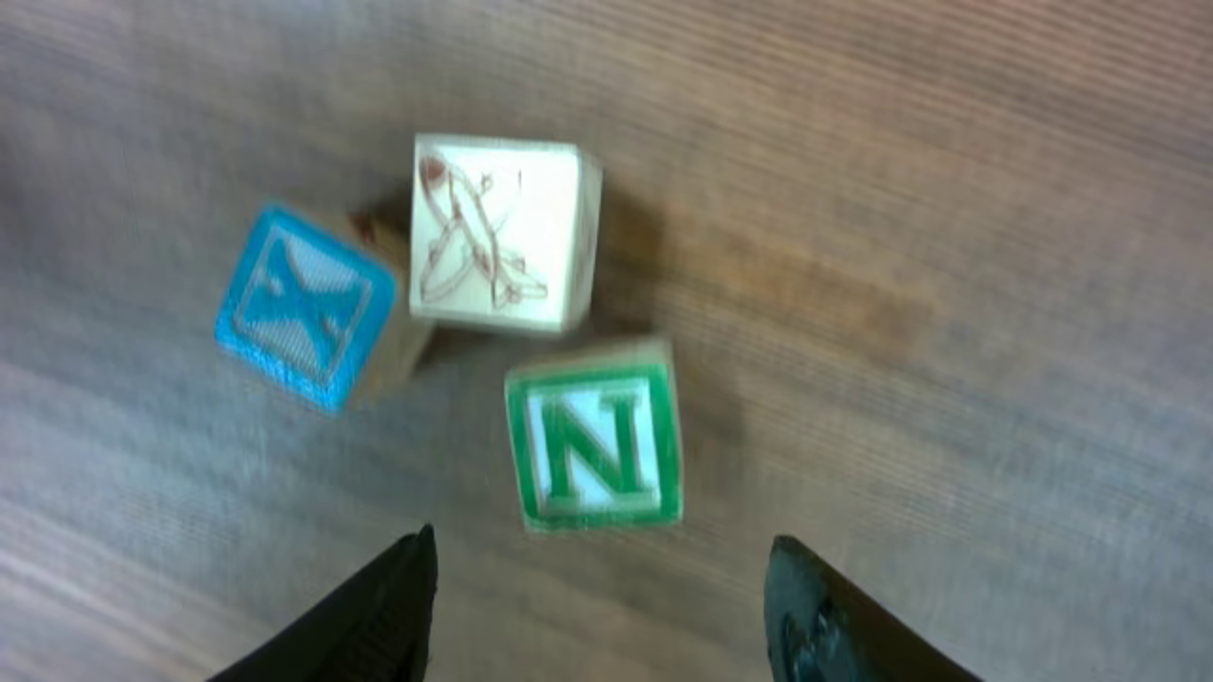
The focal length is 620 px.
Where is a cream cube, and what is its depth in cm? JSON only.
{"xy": [506, 192], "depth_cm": 10.4}
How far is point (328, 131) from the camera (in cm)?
13.9
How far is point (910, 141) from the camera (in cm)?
12.3
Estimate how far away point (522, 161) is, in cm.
10.3
